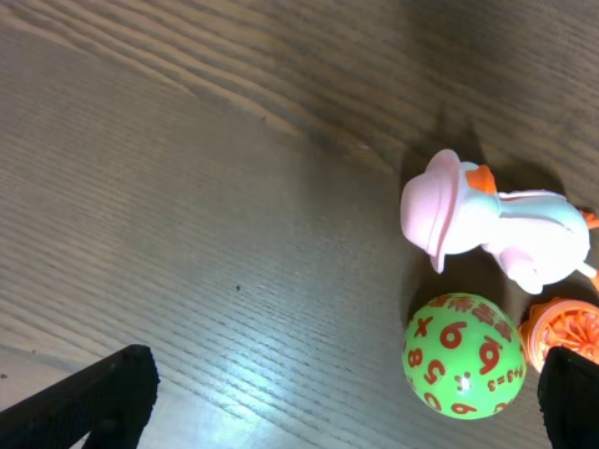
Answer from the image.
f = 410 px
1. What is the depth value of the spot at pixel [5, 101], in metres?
about 0.278 metres
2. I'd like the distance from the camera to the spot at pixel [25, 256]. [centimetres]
about 27.6 centimetres
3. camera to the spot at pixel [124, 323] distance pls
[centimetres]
about 27.0 centimetres
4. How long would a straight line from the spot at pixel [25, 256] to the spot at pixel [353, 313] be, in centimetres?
about 21.3 centimetres
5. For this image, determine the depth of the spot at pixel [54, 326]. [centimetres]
about 27.4 centimetres
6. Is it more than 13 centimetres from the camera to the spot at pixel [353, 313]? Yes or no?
yes
